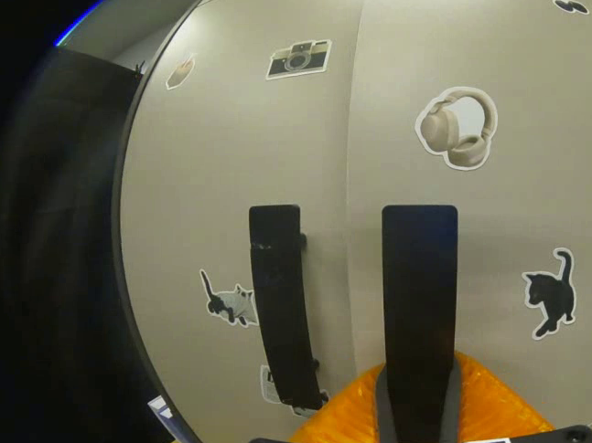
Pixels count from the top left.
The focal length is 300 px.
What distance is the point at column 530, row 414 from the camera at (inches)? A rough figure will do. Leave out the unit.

2

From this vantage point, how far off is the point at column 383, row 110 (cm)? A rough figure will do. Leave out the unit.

16

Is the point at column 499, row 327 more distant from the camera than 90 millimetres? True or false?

True.

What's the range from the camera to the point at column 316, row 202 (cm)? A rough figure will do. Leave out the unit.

18

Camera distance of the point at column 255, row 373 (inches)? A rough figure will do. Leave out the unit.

8

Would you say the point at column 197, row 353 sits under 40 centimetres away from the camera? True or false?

True.

